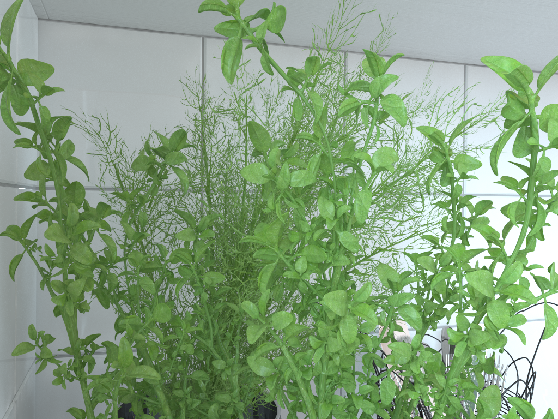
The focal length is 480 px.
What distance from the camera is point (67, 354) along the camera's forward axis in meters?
0.54

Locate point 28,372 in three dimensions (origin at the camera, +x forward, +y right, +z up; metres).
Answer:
(0.49, -0.24, -0.17)

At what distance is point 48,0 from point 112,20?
7 centimetres

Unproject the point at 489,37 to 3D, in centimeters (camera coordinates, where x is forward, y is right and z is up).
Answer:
(58, 27, 20)

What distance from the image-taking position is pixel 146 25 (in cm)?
55

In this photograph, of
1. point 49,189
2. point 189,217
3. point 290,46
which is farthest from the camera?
point 290,46

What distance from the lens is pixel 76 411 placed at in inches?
6.8

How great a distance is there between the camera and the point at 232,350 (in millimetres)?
394

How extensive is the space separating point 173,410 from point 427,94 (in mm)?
583

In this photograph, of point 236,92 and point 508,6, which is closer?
point 508,6

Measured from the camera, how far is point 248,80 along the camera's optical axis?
1.95 feet

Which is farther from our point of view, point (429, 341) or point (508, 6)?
point (429, 341)

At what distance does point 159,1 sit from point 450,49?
0.37 m

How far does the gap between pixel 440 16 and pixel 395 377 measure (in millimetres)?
420

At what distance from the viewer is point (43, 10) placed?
507 millimetres

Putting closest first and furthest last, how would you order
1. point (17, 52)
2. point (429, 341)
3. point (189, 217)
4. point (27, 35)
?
point (189, 217), point (17, 52), point (27, 35), point (429, 341)

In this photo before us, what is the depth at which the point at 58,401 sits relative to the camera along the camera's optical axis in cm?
54

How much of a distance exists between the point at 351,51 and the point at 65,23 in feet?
1.14

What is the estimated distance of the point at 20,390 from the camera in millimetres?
450

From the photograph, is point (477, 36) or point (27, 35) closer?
point (27, 35)

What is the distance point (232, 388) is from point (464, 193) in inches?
22.6

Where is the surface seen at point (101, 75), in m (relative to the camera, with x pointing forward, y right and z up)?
(0.55, -0.18, 0.15)

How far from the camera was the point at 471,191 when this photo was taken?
27.1 inches
